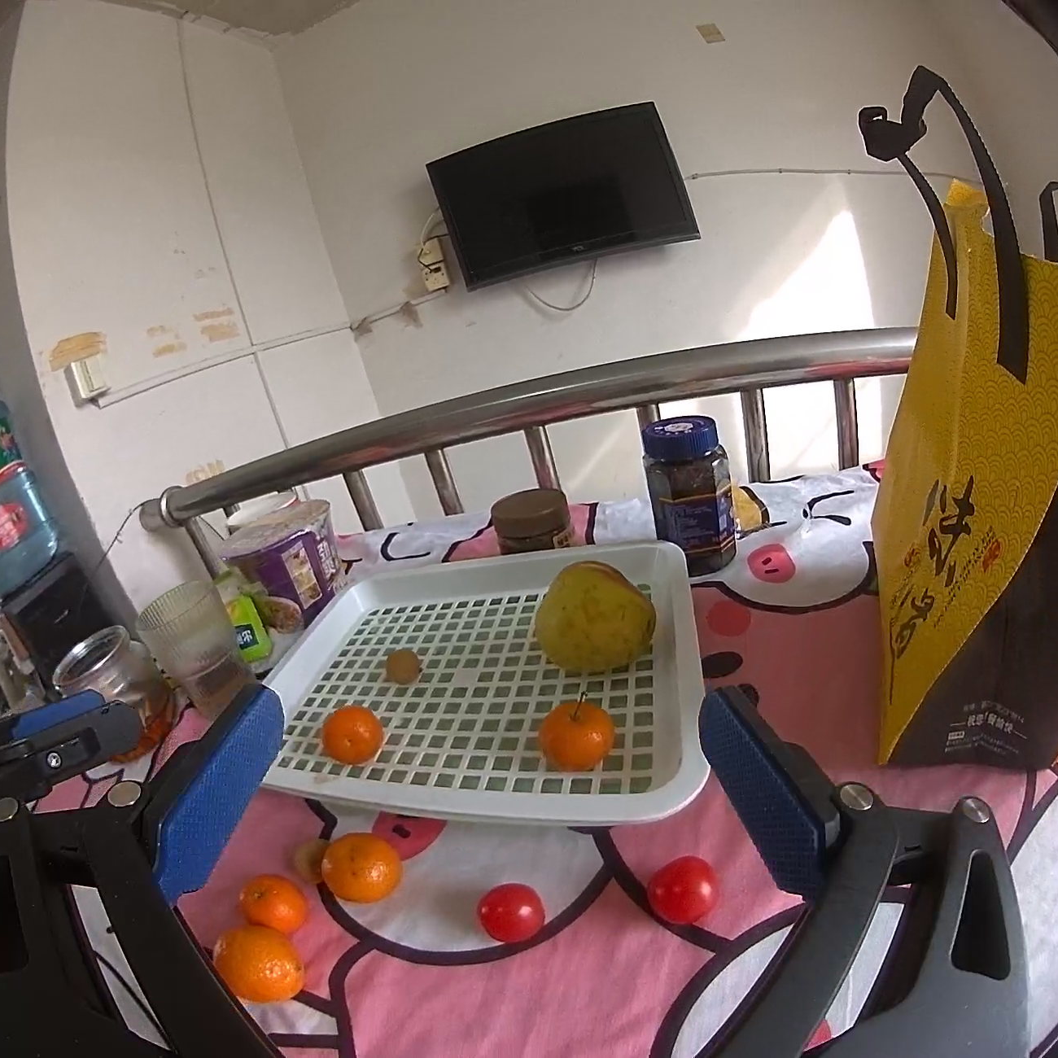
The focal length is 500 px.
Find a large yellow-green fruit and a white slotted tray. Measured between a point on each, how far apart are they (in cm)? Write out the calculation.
Large yellow-green fruit: at (596, 622), depth ≈ 27.9 cm
White slotted tray: at (460, 754), depth ≈ 27.7 cm
Difference across the image ≈ 11.1 cm
Depth difference = 27.9 - 27.7 = 0.2 cm
Straight-line distance = √(difference across the image² + depth difference²) = √(11.1² + 0.2²) = 11.1 cm
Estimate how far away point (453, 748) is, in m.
0.284
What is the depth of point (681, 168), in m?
1.114
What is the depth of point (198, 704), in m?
0.383
